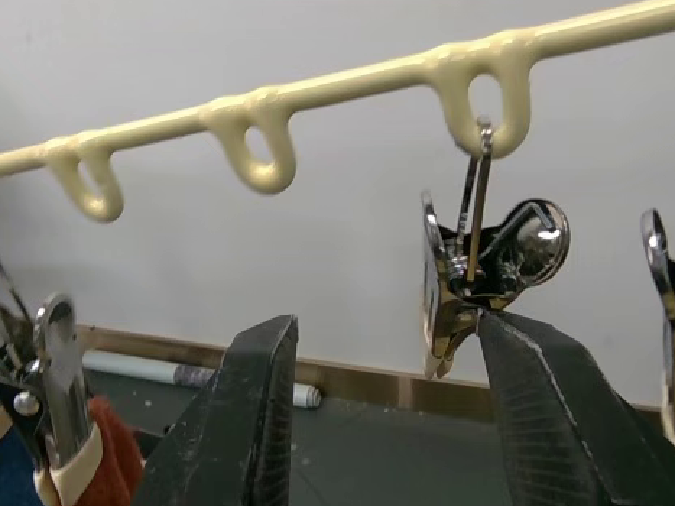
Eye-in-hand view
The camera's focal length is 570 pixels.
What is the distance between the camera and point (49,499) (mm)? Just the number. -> 152
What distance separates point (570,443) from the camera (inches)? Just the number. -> 2.6
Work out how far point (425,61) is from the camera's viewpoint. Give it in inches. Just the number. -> 4.0
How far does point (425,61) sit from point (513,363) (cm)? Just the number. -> 5.5
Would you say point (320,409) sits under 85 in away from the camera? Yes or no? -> Yes
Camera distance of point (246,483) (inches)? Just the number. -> 2.4
